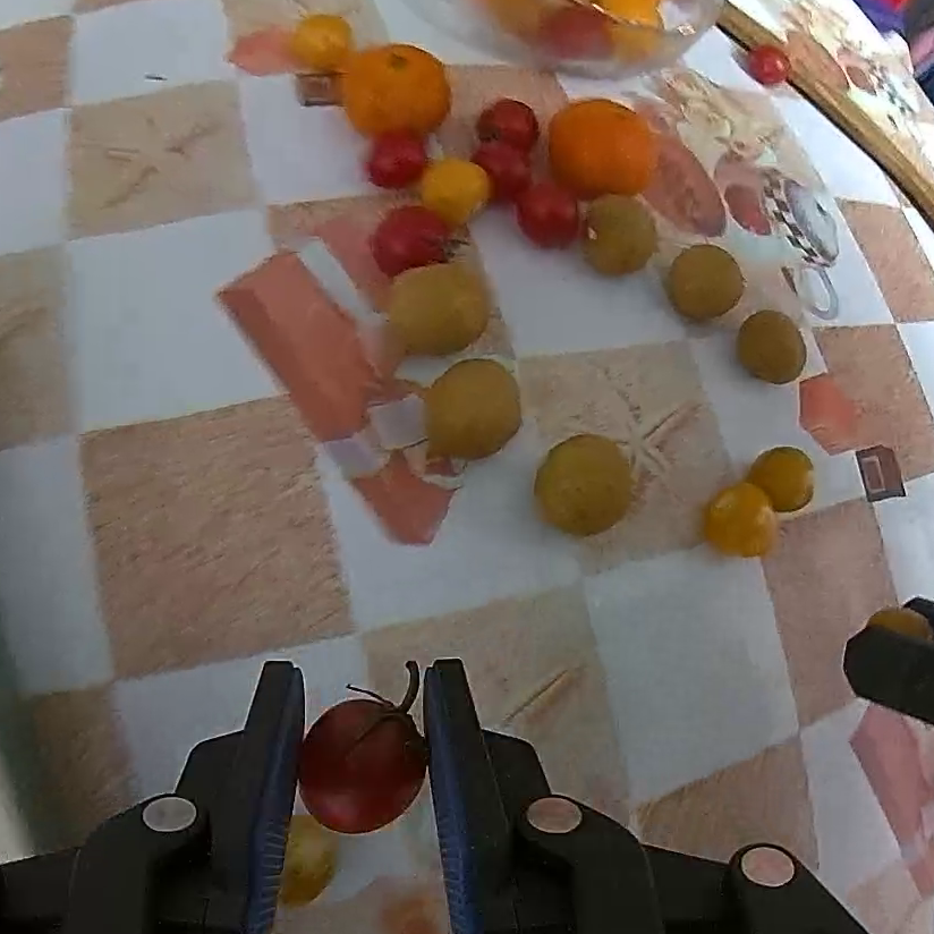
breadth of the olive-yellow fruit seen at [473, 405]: 2.5 centimeters.
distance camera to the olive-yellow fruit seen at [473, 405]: 17.3 centimeters.
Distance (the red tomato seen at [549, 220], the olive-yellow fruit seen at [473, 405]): 7.4 centimeters.
